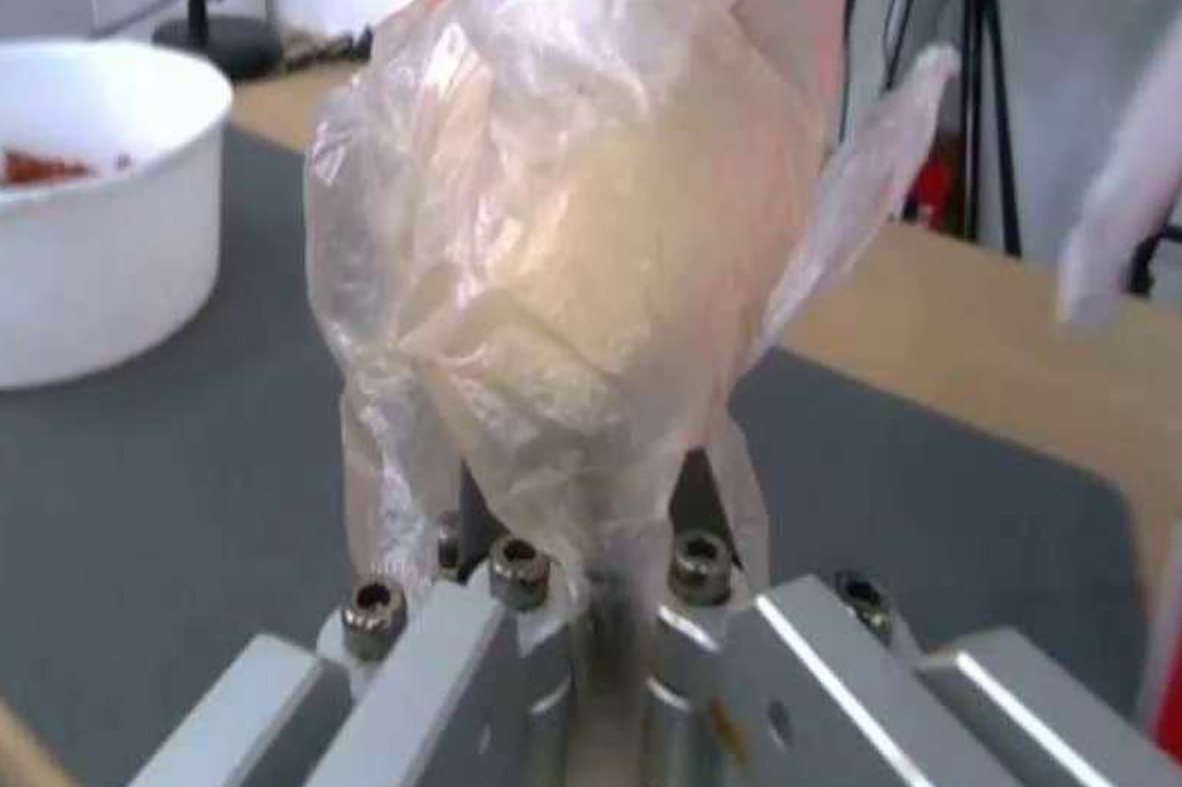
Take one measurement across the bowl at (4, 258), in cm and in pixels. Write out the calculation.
Real span ≈ 21.1 cm
Opposite edges: (4, 44), (4, 387)
Span in the image = 387 − 44 = 343 px
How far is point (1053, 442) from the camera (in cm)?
43.2
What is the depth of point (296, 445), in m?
0.392
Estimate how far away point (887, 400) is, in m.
0.451
